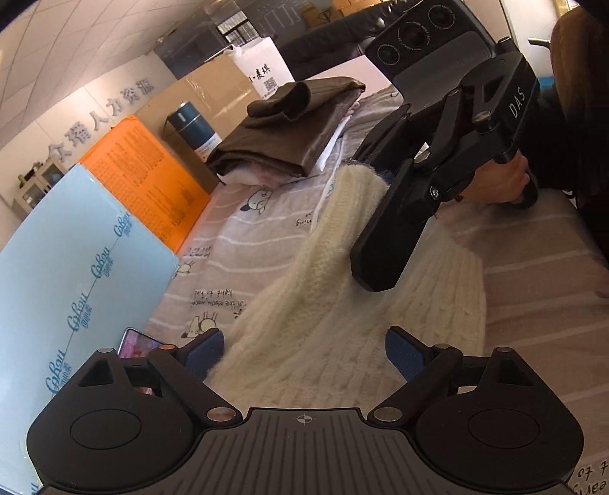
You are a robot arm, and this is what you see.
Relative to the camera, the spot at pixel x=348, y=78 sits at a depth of 42 centimeters.
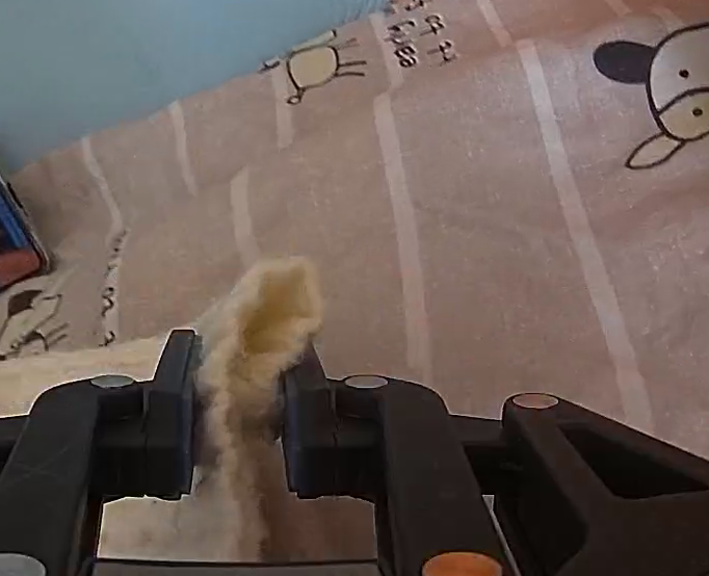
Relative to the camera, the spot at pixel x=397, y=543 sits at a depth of 7 centimeters.
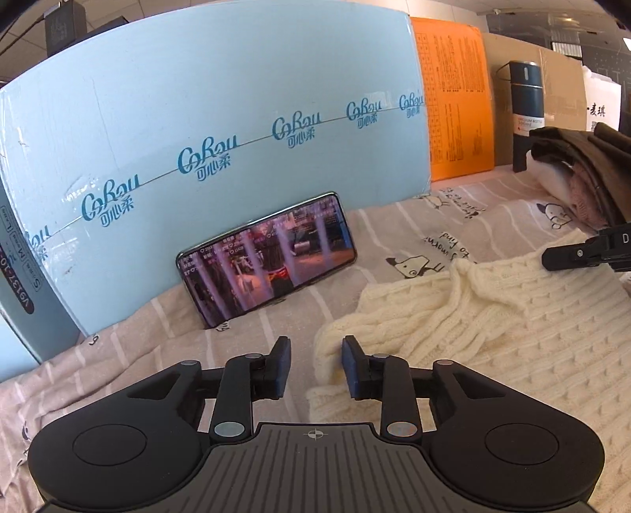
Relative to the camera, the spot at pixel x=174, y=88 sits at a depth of 18 centimeters.
